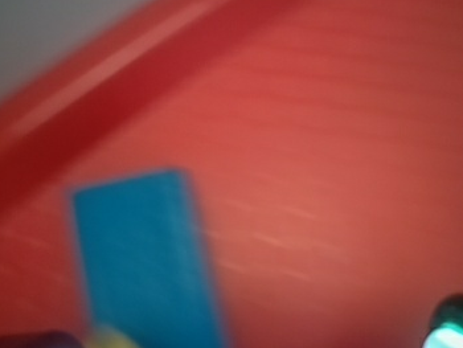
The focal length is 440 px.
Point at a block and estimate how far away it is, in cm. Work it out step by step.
Pixel: (160, 294)
Edge pixels: (102, 324), (215, 295)
Span in the image = sqrt((215 - 102)^2 + (324 - 295)^2) = 117 px
Real span: about 2.8 cm
Depth = focal length * real span / span in the image = 440 * 2.8 / 117 = 10.5 cm
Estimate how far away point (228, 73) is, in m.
0.118
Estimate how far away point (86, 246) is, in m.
0.106
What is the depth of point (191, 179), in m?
0.113
